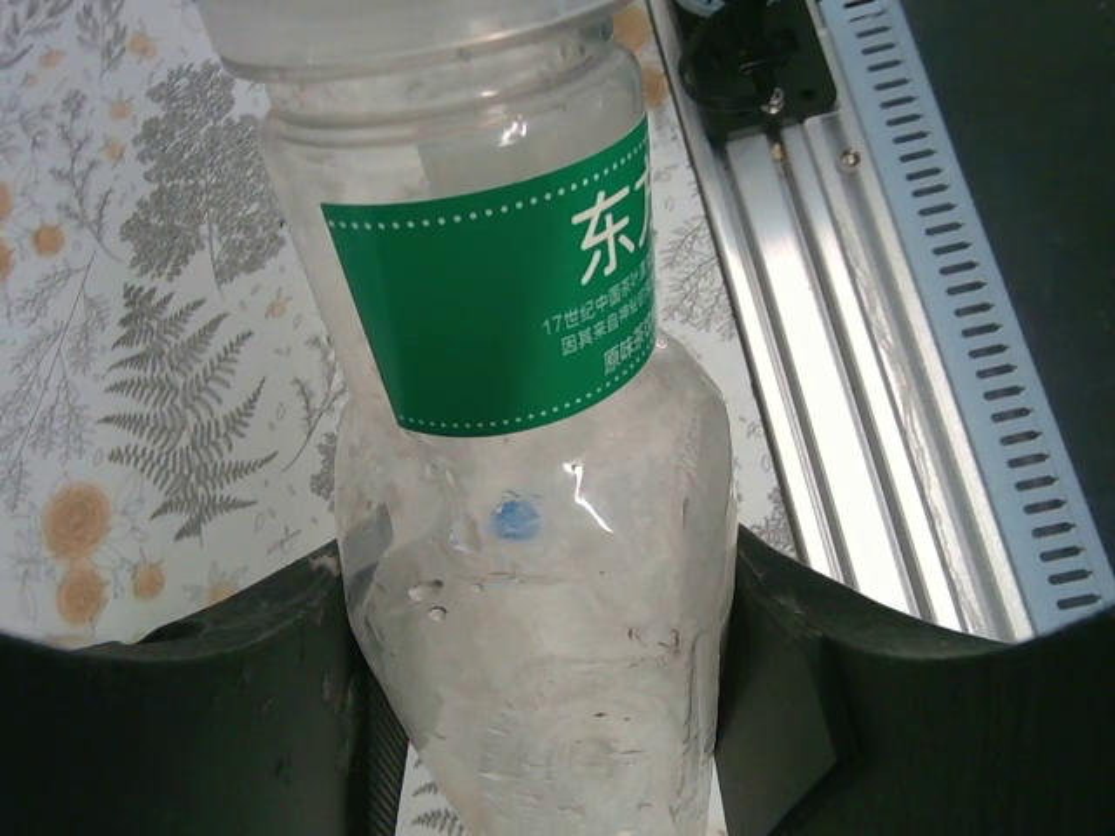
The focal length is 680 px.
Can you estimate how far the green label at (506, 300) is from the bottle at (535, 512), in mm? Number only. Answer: 26
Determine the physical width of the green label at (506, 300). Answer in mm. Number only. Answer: 31
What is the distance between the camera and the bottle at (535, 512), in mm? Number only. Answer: 78
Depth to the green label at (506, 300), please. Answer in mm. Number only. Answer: 64
